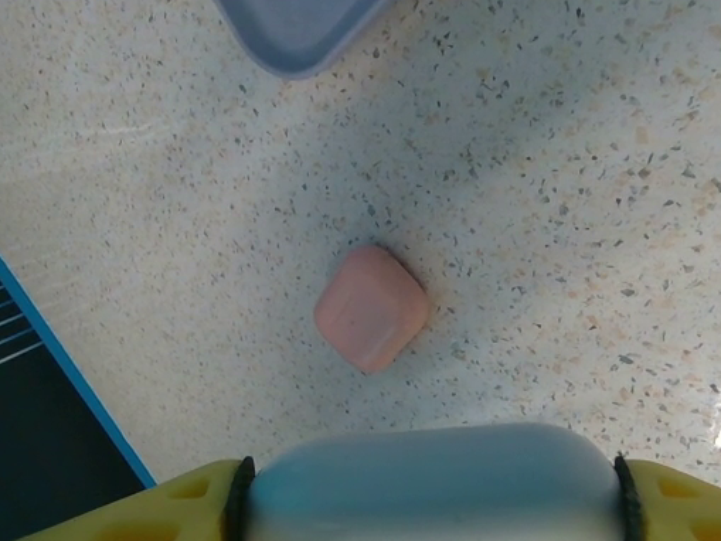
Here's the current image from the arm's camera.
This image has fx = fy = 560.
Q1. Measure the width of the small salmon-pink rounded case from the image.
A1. 1.7 inches

